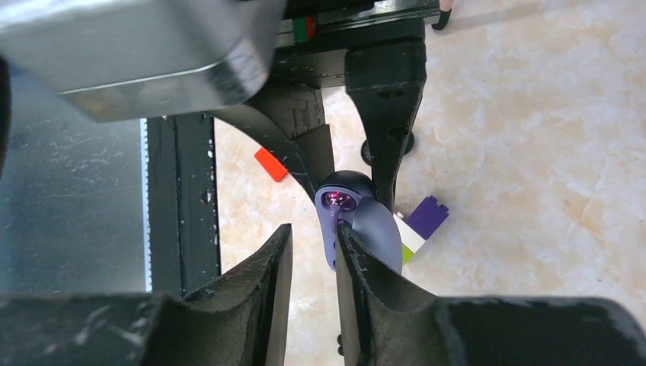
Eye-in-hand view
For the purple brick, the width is 1.5 inches.
